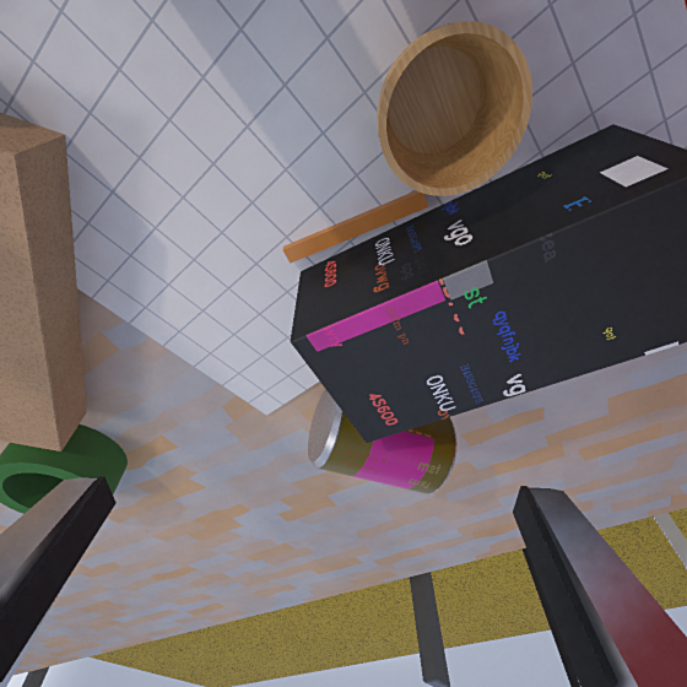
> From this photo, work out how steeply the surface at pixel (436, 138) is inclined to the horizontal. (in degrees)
0
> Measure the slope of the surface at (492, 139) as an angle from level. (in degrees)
84
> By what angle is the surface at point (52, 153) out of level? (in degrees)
90
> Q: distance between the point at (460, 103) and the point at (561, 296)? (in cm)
11.4
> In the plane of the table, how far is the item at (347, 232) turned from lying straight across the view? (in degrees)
23
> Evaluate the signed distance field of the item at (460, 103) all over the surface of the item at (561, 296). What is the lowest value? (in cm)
2.4
